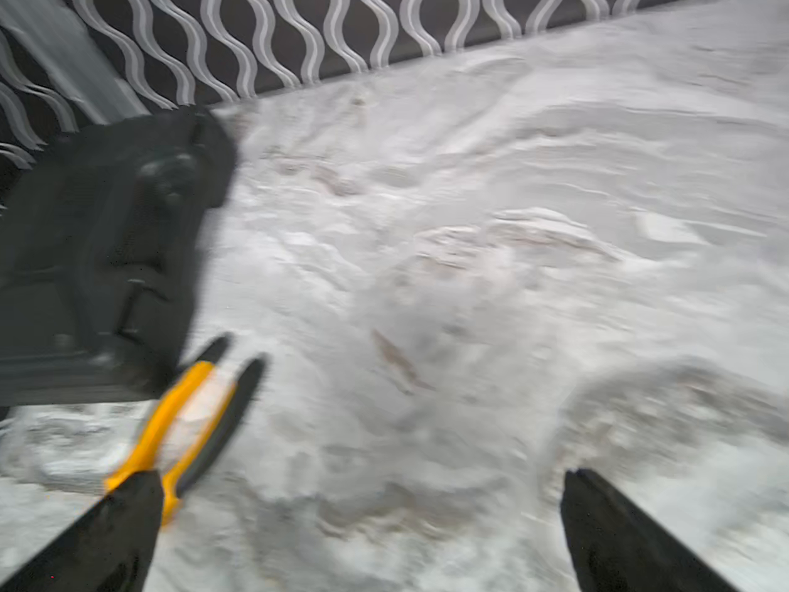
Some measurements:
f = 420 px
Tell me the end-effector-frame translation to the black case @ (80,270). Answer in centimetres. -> left: 19.4, down: 4.7 and forward: 19.0
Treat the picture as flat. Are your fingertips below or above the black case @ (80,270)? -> below
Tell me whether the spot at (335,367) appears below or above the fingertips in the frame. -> above
